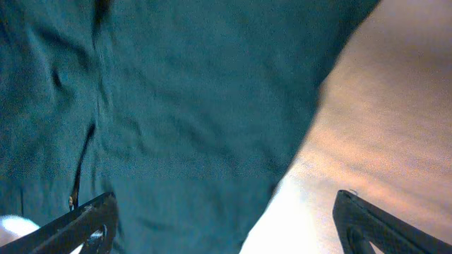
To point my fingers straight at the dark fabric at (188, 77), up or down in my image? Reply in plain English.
I'd say up.
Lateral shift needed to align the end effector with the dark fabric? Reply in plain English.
My estimate is 43 mm left.
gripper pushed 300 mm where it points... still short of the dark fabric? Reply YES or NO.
NO
